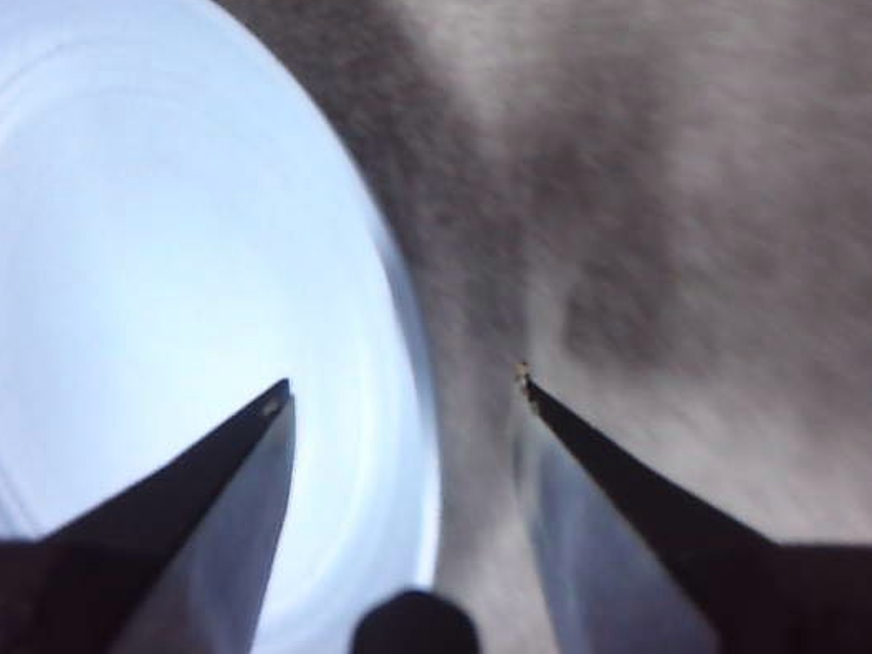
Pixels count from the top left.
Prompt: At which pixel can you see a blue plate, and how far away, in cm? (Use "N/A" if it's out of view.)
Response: (x=110, y=239), 20.1 centimetres

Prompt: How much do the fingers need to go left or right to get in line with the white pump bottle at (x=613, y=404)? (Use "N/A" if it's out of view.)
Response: N/A

